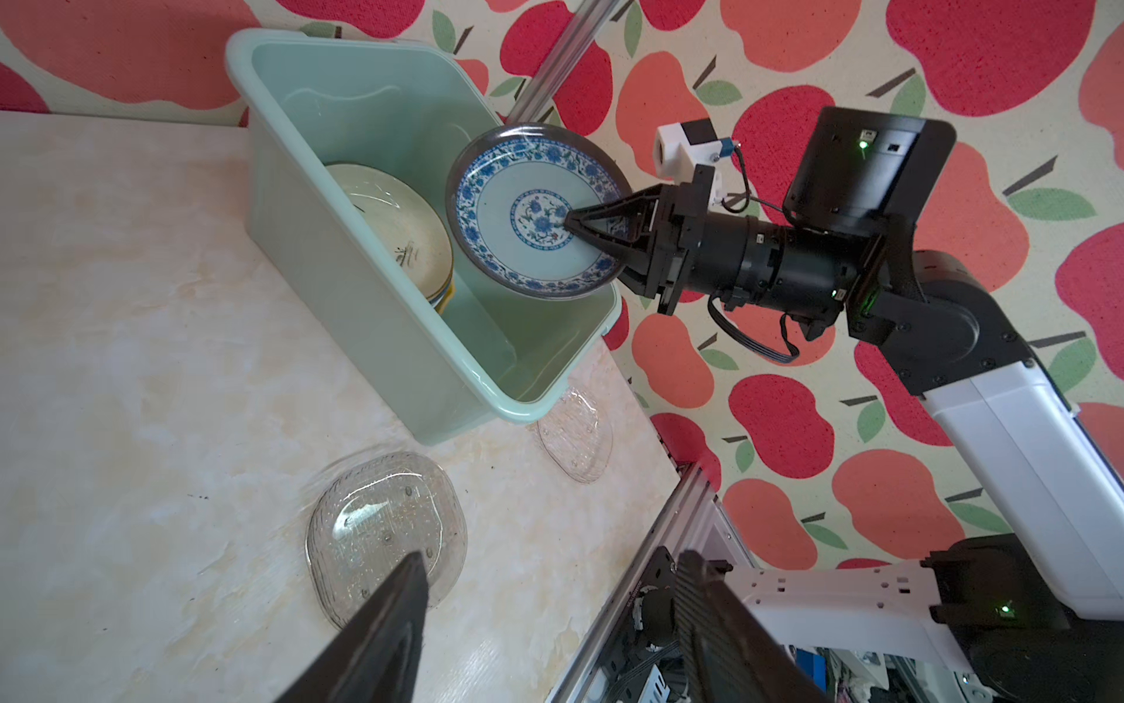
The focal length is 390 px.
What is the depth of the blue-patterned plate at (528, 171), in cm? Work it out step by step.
Real size ~ 14.3 cm
Opposite edges: (527, 294), (546, 124)
Size in the image = sqrt((546 - 527)**2 + (294 - 124)**2) = 171 px
Depth = focal length * real size / size in the image = 390 * 14.3 / 171 = 32.6 cm
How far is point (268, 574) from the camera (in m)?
0.327
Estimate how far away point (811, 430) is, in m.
0.648
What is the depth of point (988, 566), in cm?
31.6
